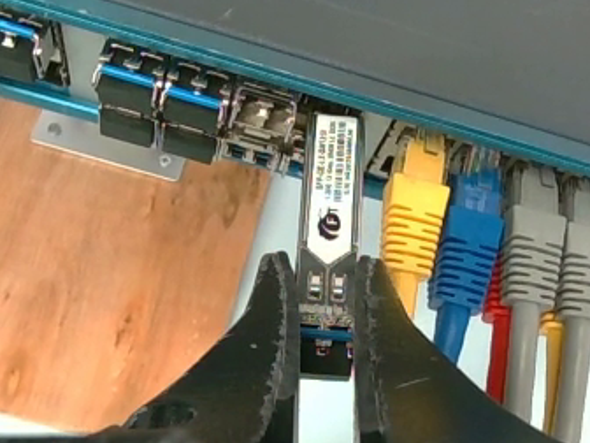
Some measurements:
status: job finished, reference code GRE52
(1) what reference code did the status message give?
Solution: the reference code is GRE52.
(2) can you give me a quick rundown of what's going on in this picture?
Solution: a dark two-fingered gripper is holding a slim metal module with a white label, lined up with a row of ports on a piece of network gear. colourful cables are plugged in on the right, and a few dark modules with blue strips sit on the left. there's a wood-look surface underneath.
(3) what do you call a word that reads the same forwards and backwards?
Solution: it's called a palindrome.
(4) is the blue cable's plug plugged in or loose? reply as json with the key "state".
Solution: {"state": "plugged in"}
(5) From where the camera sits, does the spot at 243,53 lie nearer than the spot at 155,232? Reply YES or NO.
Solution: YES
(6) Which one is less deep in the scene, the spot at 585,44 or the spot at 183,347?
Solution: The closer one is the spot at 585,44.
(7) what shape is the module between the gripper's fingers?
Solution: it's a long, narrow rectangular block.
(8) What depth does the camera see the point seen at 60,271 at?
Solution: 0.428 m or so.
